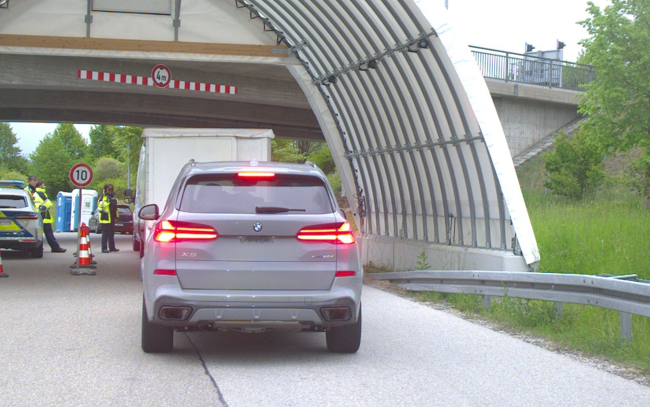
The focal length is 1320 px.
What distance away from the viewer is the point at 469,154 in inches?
869

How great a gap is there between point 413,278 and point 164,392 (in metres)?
11.6

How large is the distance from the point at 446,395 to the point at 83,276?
44.1ft

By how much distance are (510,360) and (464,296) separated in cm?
665

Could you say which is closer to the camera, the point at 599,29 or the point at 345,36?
the point at 345,36

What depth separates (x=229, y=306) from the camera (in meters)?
11.0

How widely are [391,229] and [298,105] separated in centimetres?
1884

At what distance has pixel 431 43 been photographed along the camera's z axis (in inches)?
849

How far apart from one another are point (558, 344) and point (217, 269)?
14.0 ft

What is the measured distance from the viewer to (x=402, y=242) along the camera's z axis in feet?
86.3

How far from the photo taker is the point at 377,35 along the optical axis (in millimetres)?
23863

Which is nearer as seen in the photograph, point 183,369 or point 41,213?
point 183,369

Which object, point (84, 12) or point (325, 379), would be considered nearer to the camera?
point (325, 379)

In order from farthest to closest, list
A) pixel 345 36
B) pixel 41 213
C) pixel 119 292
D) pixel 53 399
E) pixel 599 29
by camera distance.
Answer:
pixel 599 29, pixel 41 213, pixel 345 36, pixel 119 292, pixel 53 399

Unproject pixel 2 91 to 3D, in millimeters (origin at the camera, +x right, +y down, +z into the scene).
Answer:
(-10777, -3712, 44107)

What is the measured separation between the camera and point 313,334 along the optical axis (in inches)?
465

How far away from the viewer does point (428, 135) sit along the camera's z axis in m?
24.1

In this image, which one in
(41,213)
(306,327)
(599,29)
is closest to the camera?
(306,327)

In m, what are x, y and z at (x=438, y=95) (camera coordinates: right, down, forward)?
(1.94, -1.84, 22.63)

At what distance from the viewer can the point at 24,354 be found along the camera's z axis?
11.7 m

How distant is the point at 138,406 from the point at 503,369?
364 cm

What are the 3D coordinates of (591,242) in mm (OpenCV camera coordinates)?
(4179, 600, 20734)

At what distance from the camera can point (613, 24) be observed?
29.7 meters
